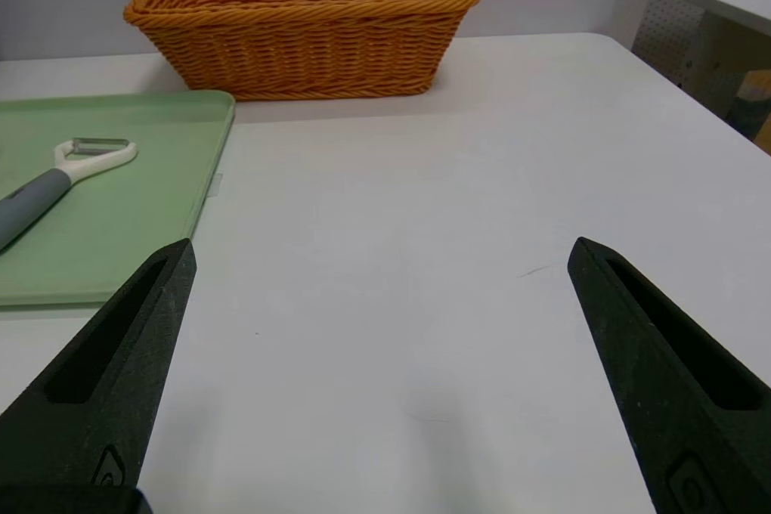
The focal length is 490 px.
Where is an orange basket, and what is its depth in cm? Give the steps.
Pixel: (264, 50)
Edges: (159, 50), (445, 50)
Size in the image = 445 - 159 = 286 px
Physical size ≈ 23.7 cm
Depth = focal length * physical size / size in the image = 490 * 23.7 / 286 = 40.6 cm
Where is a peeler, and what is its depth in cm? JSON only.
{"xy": [3, 221], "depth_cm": 29.2}
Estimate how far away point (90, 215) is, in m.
0.324
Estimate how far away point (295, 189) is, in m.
0.339
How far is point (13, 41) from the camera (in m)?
0.567
